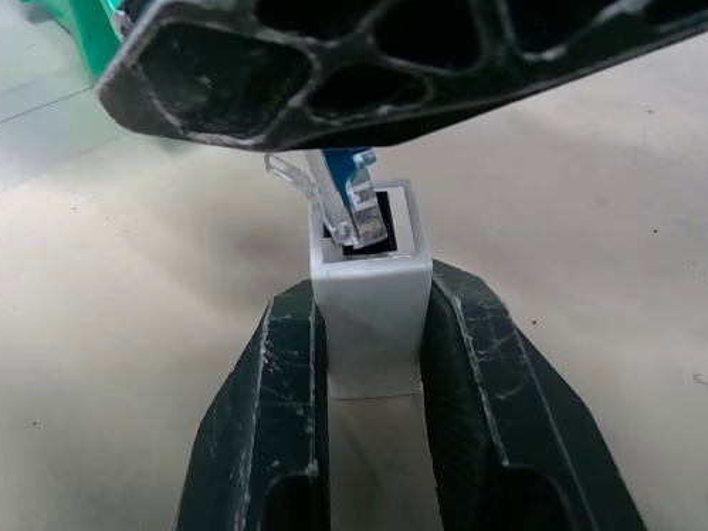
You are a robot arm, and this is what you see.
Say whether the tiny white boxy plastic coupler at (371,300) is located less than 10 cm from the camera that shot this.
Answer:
yep
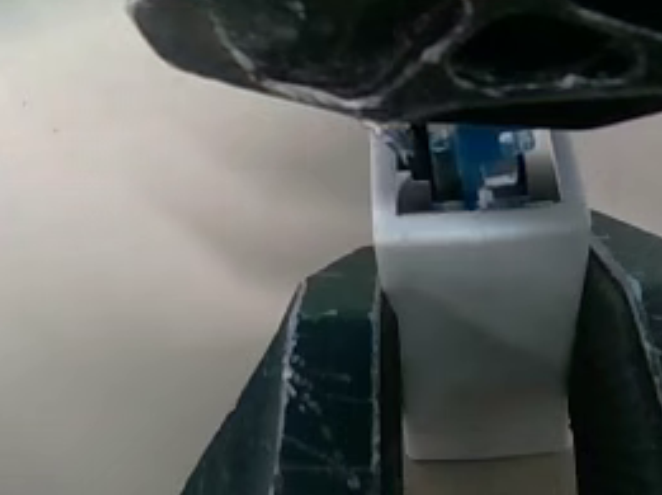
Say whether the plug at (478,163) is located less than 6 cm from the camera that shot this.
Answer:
nope
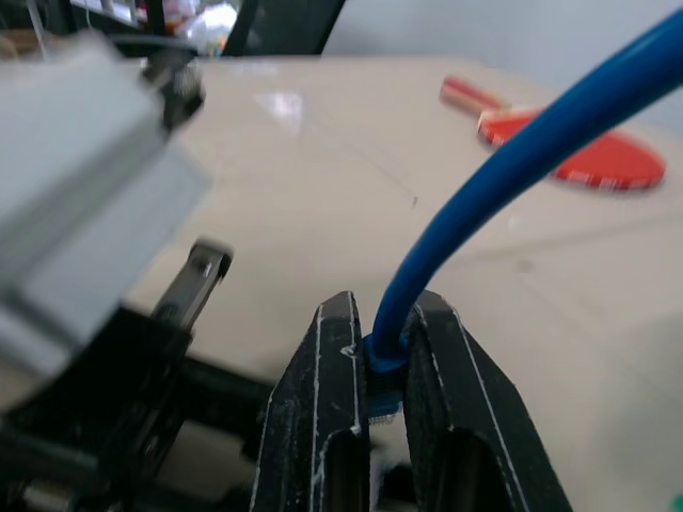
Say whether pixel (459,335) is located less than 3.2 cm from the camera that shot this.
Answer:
nope
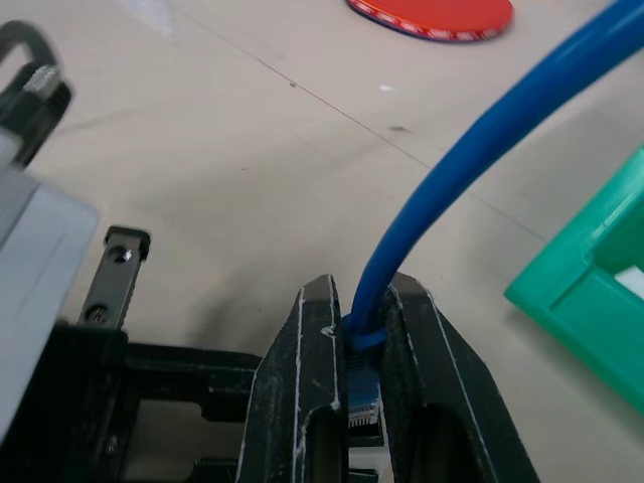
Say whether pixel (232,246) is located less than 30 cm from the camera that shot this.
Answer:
yep
